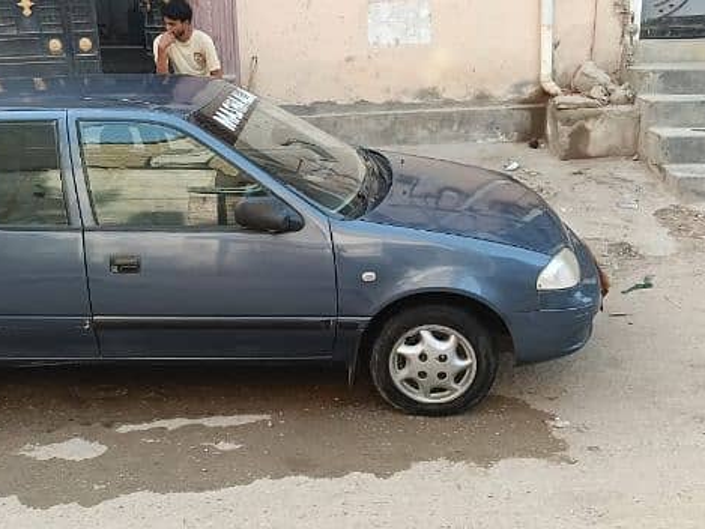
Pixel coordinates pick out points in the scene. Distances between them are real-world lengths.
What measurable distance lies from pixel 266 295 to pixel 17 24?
589 centimetres

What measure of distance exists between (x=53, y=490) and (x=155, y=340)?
80cm

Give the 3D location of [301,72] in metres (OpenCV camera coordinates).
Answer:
(-0.49, -1.81, 8.74)

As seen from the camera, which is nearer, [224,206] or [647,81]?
[224,206]

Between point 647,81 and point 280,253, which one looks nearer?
point 280,253

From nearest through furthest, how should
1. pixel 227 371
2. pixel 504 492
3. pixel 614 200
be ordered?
pixel 504 492 < pixel 227 371 < pixel 614 200

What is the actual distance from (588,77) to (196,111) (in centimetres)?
522

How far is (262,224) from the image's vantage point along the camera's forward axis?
156 inches

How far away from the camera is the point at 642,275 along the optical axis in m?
6.06

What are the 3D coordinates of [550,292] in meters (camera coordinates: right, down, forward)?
(0.86, 0.12, 4.11)

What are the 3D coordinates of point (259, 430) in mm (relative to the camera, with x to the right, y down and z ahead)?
(-430, 765, 4247)

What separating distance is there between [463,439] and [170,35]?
4.05 metres

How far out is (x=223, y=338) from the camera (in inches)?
165

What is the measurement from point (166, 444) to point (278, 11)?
5407 mm

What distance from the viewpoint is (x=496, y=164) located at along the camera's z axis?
8.36 metres

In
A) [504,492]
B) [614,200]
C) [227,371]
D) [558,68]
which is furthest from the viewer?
[558,68]

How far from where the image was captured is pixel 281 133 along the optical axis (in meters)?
4.71

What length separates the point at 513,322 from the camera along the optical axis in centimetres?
414

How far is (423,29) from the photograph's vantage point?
8.63 metres

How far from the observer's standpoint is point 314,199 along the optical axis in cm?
417

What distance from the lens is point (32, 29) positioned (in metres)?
8.67

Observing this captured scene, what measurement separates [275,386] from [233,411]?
0.31 m
